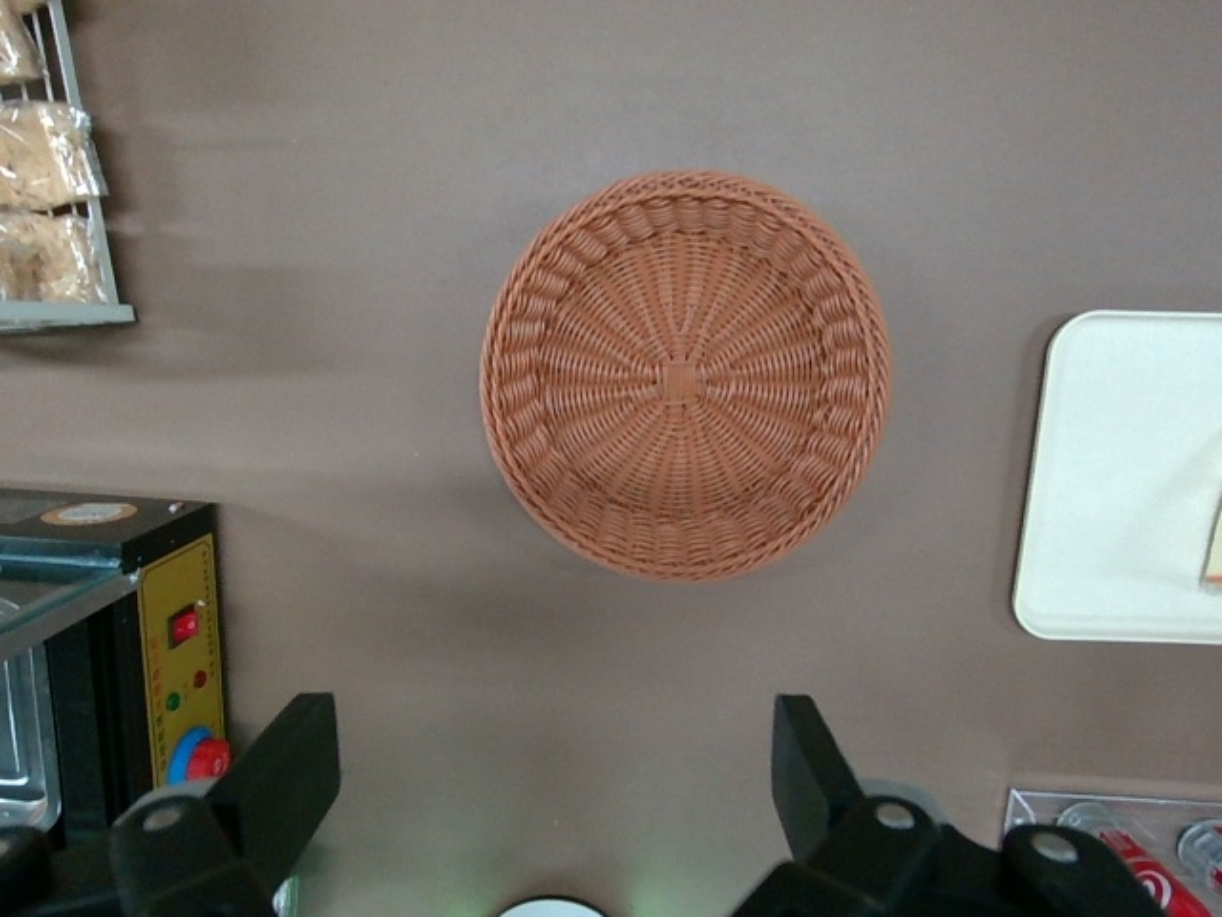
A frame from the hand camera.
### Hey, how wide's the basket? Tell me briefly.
The breadth of the basket is about 29 cm.

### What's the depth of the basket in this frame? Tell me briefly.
From the lens, the basket is about 57 cm away.

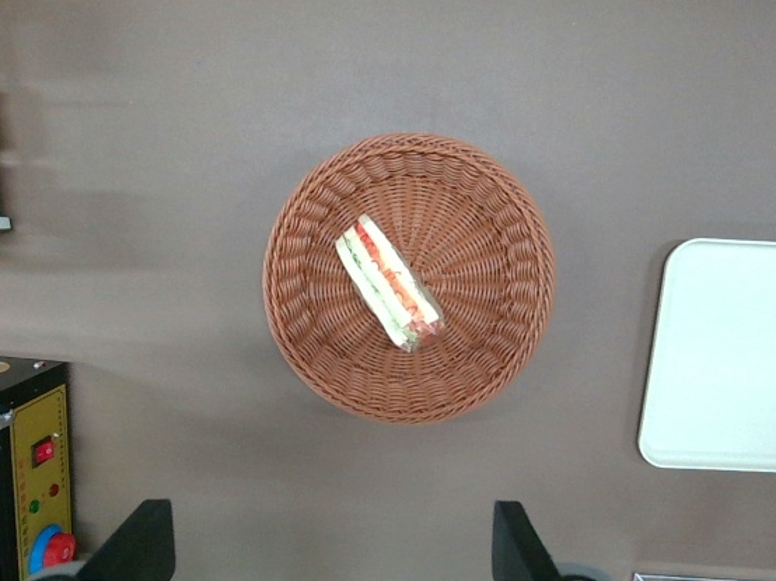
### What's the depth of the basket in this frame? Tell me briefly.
From the lens, the basket is about 57 cm away.

